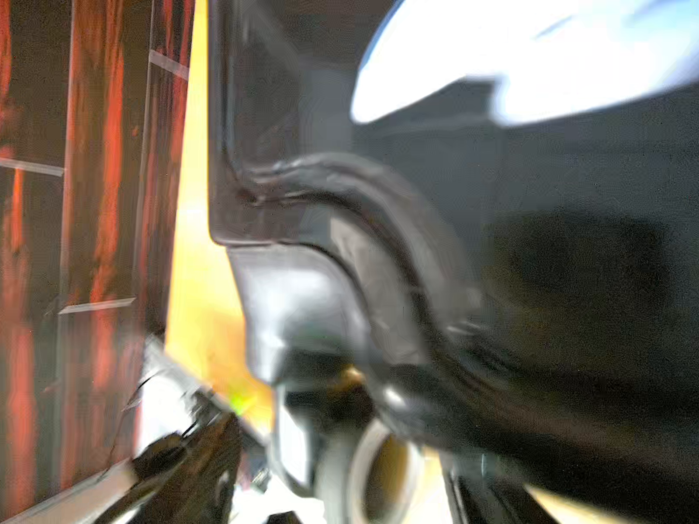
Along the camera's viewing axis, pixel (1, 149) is 393 millimetres out.
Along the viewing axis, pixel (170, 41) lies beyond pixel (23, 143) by 118 millimetres.
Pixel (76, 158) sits 461 millimetres from the camera.
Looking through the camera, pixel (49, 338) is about 487 millimetres away.
